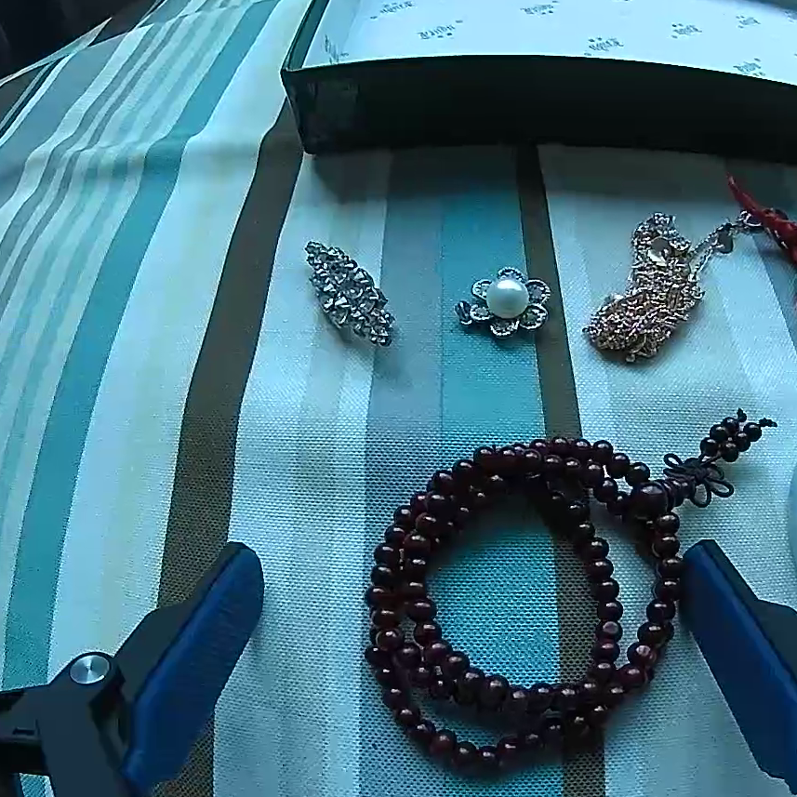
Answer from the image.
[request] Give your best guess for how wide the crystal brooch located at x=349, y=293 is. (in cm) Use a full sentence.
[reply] The true width of the crystal brooch located at x=349, y=293 is 1.6 cm.
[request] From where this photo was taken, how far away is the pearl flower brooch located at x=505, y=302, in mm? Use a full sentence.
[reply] The pearl flower brooch located at x=505, y=302 is at a depth of 144 mm.
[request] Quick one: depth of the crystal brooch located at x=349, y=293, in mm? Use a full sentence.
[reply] The crystal brooch located at x=349, y=293 is at a depth of 145 mm.
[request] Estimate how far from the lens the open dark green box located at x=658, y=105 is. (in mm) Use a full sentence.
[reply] The distance between the lens and the open dark green box located at x=658, y=105 is 164 mm.
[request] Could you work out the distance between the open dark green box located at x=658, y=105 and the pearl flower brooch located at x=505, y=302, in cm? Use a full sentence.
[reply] distance from the open dark green box located at x=658, y=105 to the pearl flower brooch located at x=505, y=302 is roughly 9.3 cm
